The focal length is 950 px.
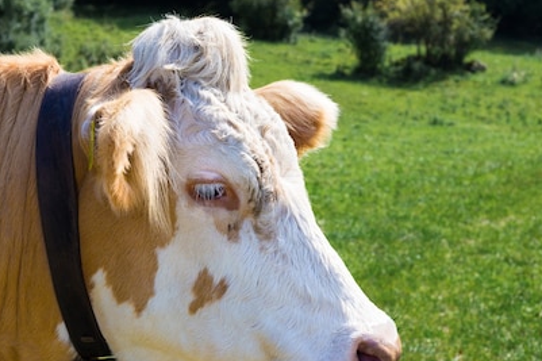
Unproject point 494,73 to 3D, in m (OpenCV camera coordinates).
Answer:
(7.79, -3.72, 33.34)

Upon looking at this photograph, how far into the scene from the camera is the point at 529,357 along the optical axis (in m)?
7.27

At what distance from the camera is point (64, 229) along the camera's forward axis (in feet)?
7.60

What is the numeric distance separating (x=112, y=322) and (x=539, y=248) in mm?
9409

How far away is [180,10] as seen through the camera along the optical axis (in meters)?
48.5

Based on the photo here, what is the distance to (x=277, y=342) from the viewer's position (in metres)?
2.36

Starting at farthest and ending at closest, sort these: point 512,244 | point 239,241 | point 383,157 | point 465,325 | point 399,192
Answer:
point 383,157 → point 399,192 → point 512,244 → point 465,325 → point 239,241

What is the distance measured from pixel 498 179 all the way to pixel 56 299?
14.4m

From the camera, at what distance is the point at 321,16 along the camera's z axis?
1906 inches

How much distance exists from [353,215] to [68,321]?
35.1 ft

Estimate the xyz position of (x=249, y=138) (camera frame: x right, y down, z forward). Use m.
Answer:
(-0.05, -0.11, 2.40)

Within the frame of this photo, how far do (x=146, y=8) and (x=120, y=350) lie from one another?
1786 inches

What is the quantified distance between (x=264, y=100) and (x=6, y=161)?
70 centimetres

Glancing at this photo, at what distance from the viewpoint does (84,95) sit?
241cm

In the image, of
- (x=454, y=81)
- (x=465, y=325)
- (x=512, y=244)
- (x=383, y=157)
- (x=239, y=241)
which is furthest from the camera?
(x=454, y=81)

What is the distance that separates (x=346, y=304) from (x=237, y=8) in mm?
36725

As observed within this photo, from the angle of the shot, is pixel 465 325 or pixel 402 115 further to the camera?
pixel 402 115

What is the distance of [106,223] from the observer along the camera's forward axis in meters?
2.33

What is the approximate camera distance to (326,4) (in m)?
49.7

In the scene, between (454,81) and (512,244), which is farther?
(454,81)

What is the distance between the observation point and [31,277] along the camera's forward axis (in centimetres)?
239

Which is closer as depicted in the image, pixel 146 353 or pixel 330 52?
pixel 146 353

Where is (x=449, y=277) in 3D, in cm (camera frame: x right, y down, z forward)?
(184, 100, 975)
